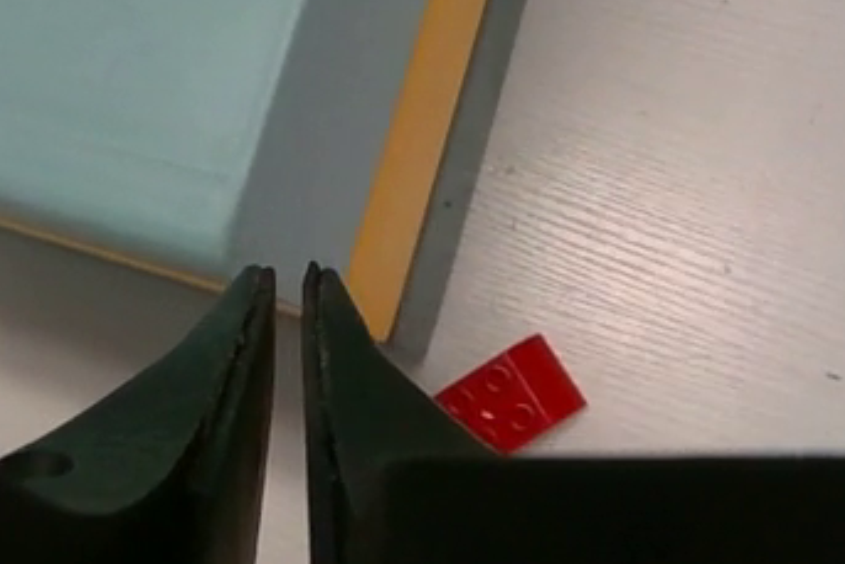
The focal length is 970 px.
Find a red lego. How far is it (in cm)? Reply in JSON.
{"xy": [513, 400], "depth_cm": 35.3}
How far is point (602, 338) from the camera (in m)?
0.365
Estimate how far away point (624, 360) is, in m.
0.362
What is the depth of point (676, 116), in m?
0.379
